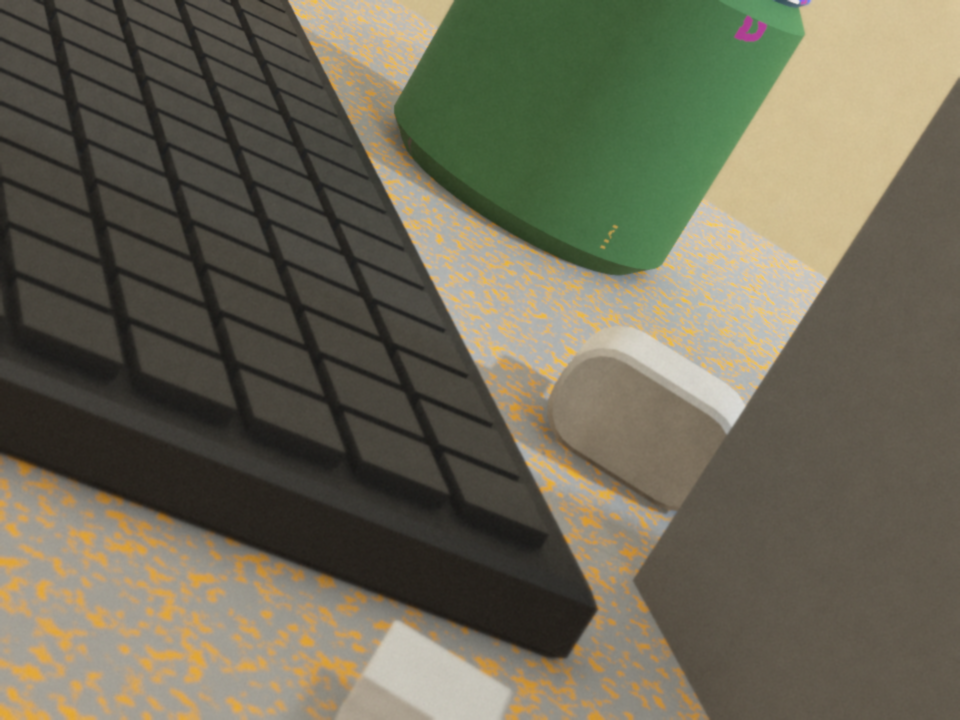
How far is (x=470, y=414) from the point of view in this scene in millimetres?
406

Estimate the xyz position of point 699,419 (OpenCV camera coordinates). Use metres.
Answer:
(0.044, 0.012, 0.464)

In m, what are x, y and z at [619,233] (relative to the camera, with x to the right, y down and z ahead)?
(0.036, -0.032, 0.599)

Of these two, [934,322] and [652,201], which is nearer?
[934,322]

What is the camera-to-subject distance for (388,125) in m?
0.63

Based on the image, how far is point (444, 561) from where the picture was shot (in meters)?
0.36

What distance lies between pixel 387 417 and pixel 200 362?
3.7 centimetres

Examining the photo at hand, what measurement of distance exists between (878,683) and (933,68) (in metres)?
3.38

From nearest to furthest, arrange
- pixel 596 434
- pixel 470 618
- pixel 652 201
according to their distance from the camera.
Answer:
1. pixel 470 618
2. pixel 596 434
3. pixel 652 201

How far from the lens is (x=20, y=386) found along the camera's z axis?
1.085 ft

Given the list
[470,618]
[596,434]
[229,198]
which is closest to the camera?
[470,618]

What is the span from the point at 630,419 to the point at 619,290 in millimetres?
143

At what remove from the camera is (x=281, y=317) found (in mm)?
398

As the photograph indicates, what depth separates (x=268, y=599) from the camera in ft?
1.12

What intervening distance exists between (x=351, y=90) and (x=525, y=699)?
1.034ft

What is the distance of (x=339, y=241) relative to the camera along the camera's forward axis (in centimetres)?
46.0

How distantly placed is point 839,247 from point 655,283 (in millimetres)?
3125

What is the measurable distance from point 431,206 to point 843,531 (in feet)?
0.74

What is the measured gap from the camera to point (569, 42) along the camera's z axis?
579 millimetres

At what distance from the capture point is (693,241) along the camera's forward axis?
705mm

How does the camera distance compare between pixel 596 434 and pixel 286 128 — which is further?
pixel 286 128

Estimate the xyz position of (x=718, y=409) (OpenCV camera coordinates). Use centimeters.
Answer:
(4.8, 1.0, 46.6)
